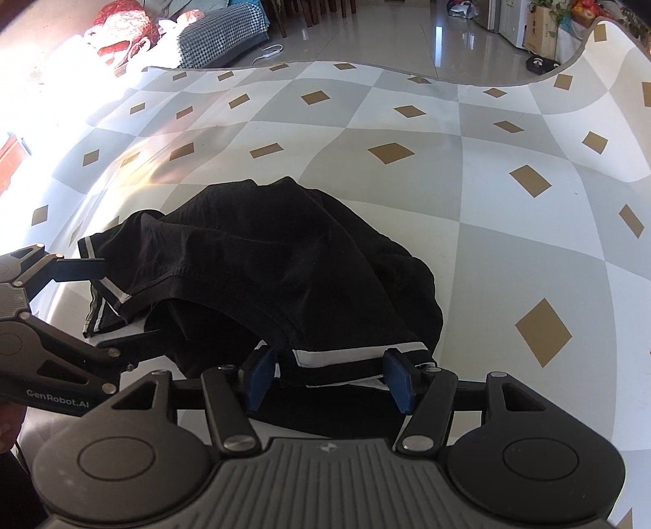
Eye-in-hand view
nearer of the point at (298, 396) and the point at (328, 36): the point at (298, 396)
nearer the camera, the point at (540, 149) or the point at (220, 110): the point at (540, 149)
the point at (466, 323) z-depth: 8.5 inches
the point at (458, 231) distance from viewpoint: 10.3 inches
lens-to-point at (145, 400) distance: 2.9 inches
est. distance the point at (466, 323) to the point at (540, 149): 13.0 inches
